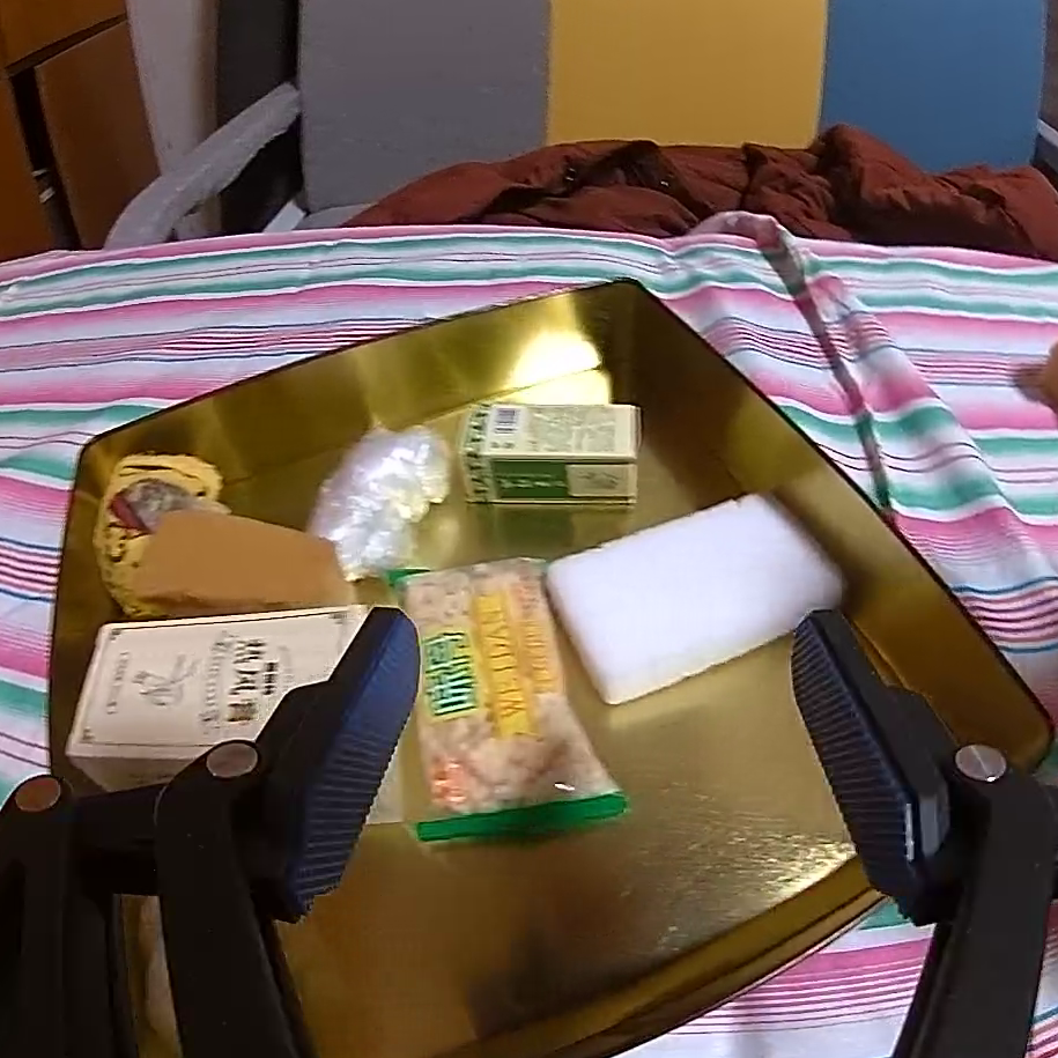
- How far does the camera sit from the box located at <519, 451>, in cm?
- 28 centimeters.
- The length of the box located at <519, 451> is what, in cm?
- 7 centimeters.
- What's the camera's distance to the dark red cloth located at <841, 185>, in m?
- 0.74 meters.
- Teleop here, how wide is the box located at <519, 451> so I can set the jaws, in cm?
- 4 centimeters.
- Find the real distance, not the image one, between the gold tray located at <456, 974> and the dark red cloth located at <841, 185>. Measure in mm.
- 791 millimeters.
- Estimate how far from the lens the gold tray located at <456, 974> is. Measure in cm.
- 16 centimeters.
